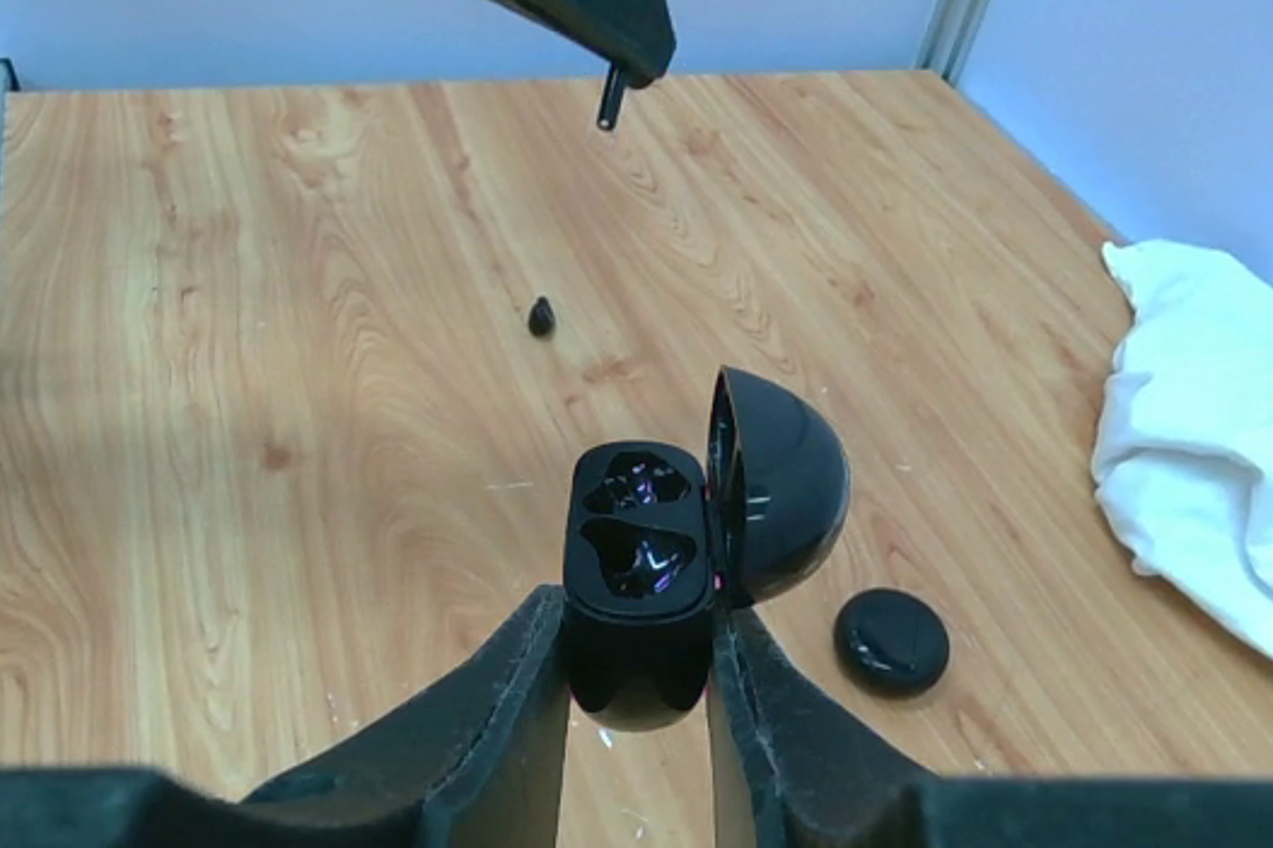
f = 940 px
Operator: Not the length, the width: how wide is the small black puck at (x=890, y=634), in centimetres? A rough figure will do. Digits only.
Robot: 5
